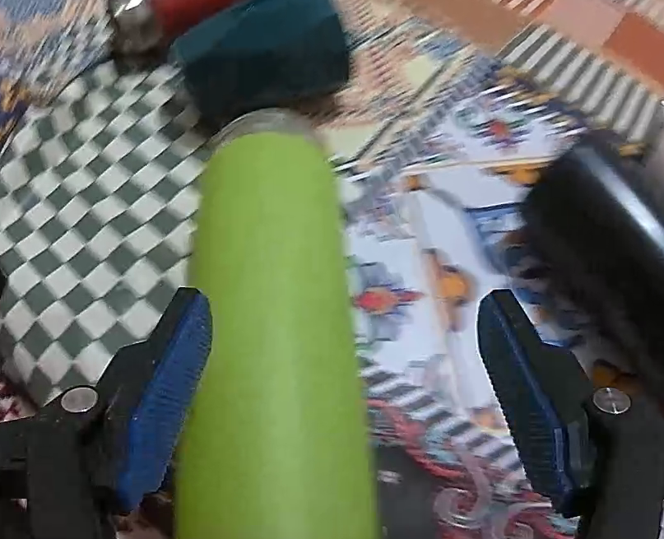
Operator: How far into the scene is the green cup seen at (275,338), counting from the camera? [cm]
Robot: 16.3 cm.
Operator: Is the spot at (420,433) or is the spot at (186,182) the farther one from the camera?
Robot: The spot at (186,182).
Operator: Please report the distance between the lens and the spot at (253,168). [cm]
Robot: 20.1 cm.
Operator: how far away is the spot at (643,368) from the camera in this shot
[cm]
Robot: 19.4 cm.
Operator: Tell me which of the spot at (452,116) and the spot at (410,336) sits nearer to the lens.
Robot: The spot at (410,336).
